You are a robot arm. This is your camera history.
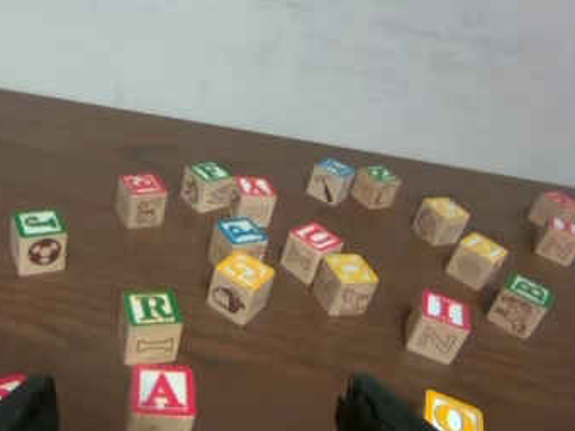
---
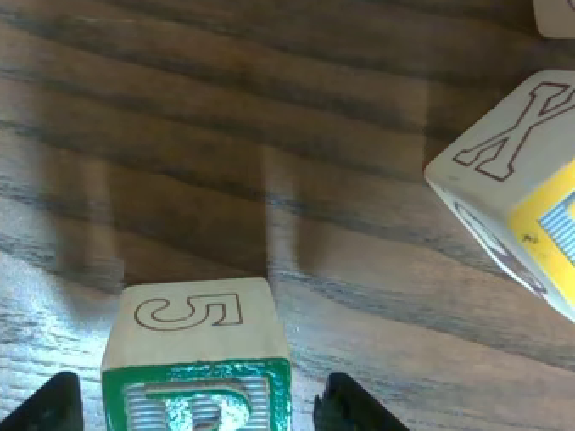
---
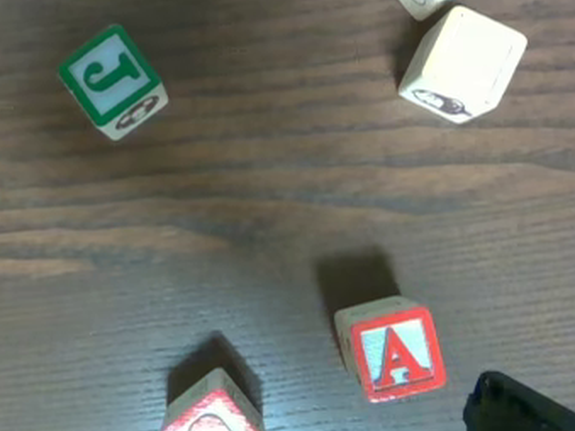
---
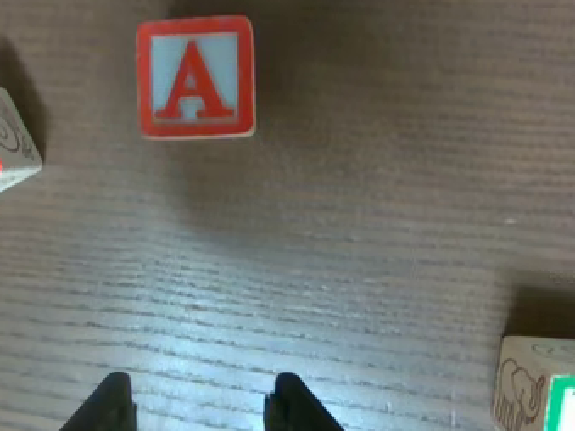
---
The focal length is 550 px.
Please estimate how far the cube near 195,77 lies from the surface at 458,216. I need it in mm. 91 millimetres.
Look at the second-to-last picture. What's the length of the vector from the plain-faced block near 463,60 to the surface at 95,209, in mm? 155 millimetres.
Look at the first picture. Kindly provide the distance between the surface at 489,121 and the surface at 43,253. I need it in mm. 518 millimetres.
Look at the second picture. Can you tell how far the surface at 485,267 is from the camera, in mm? 122 millimetres.
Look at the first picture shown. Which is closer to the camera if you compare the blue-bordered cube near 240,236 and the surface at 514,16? The blue-bordered cube near 240,236.
